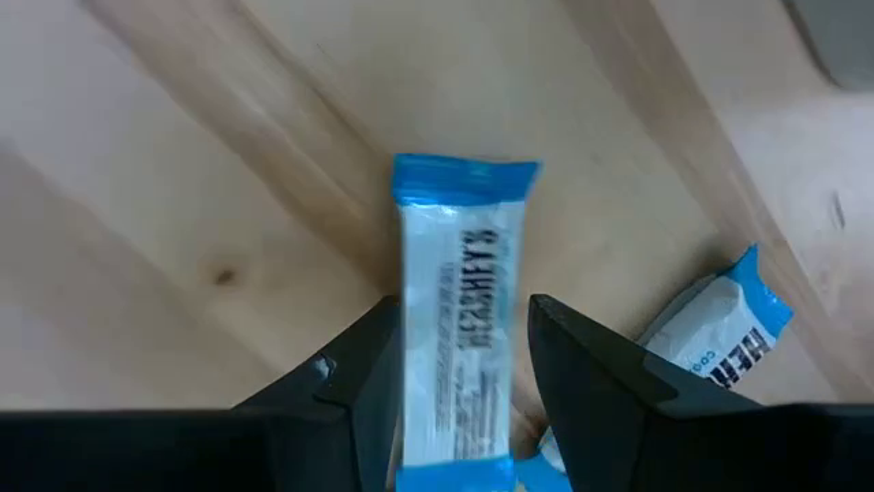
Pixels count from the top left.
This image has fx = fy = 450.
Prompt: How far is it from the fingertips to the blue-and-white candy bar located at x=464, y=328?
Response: Roughly 0.4 centimetres

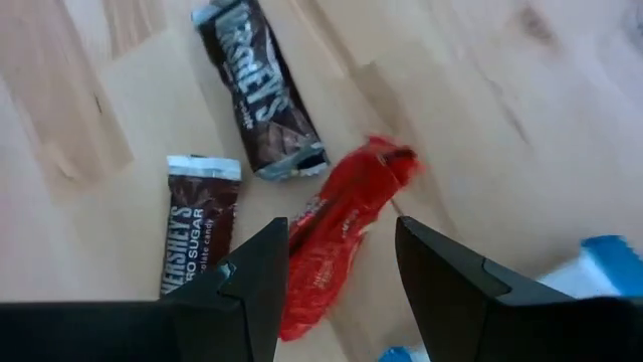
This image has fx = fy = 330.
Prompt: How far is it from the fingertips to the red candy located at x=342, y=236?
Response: Roughly 0.4 centimetres

